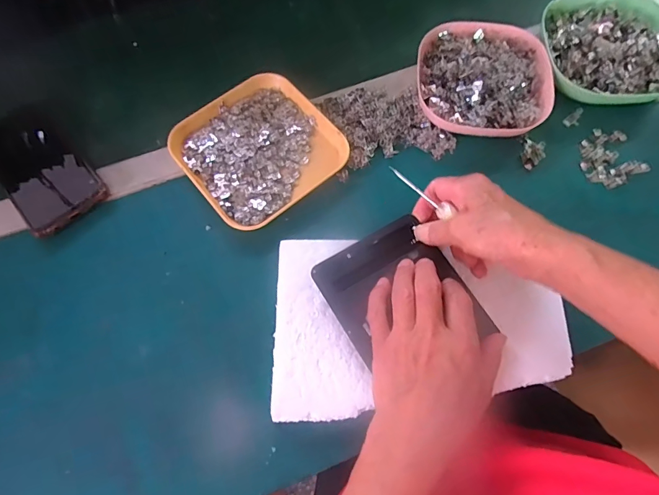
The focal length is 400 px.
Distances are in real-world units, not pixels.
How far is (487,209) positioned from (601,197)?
0.603ft

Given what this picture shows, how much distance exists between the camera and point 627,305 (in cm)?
25.3

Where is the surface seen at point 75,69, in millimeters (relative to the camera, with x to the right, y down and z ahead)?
(-296, -207, 466)

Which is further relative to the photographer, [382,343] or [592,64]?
[592,64]

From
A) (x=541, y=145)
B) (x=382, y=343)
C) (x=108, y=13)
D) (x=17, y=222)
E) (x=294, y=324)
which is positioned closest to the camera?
(x=382, y=343)

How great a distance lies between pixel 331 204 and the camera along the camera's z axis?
0.407 meters

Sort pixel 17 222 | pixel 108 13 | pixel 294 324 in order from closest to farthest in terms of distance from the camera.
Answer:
1. pixel 294 324
2. pixel 17 222
3. pixel 108 13

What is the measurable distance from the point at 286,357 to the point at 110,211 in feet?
0.750

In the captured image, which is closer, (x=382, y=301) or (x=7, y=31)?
(x=382, y=301)

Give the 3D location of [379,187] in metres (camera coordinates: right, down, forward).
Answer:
(0.051, -0.062, 0.413)

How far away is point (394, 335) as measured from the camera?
298 mm

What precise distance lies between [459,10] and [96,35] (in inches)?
20.28

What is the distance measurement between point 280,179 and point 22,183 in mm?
252

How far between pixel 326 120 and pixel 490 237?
210 mm

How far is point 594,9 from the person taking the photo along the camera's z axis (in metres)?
0.461

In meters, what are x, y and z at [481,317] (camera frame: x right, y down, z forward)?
(0.130, 0.060, 0.346)

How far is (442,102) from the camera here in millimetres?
410

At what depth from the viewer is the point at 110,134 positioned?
0.436 m

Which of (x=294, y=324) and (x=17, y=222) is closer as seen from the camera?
(x=294, y=324)

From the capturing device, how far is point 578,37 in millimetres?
436

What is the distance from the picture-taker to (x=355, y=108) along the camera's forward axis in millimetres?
422

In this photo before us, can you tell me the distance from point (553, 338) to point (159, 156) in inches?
16.24

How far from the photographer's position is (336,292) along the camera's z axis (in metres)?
0.334
